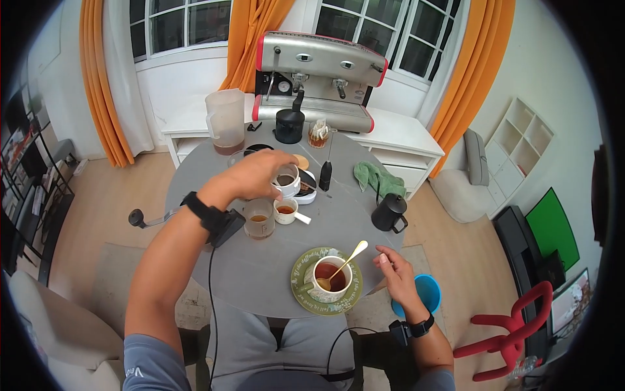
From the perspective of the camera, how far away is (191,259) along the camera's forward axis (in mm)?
250

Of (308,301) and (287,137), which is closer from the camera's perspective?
(308,301)

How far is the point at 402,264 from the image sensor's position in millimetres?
355

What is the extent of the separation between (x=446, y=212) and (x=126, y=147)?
2.91 m

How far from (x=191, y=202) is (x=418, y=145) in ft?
4.40

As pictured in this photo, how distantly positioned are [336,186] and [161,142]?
1.59 meters

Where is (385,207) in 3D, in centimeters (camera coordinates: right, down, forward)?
(23.8, 3.3, 53.3)

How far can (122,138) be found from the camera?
1.15m

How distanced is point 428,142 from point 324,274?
1.27 m

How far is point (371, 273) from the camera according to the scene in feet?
1.48

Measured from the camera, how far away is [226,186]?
11.04 inches

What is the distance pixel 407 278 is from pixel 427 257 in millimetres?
1148

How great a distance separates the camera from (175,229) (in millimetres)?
236

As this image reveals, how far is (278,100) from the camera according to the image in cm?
87.9

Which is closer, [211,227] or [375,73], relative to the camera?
[211,227]

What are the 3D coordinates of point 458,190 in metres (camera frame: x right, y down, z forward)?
(1.438, -0.043, 1.414)

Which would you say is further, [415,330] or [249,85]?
[249,85]

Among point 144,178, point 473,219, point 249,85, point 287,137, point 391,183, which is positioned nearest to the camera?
point 391,183

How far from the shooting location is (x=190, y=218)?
24.8 cm

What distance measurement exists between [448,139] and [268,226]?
1.71 meters

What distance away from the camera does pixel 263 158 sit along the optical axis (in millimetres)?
326

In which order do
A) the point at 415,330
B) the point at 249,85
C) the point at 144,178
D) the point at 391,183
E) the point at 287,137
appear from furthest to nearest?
the point at 144,178, the point at 249,85, the point at 287,137, the point at 391,183, the point at 415,330

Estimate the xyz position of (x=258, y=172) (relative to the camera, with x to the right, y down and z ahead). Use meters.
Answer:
(-0.067, -0.035, 0.307)
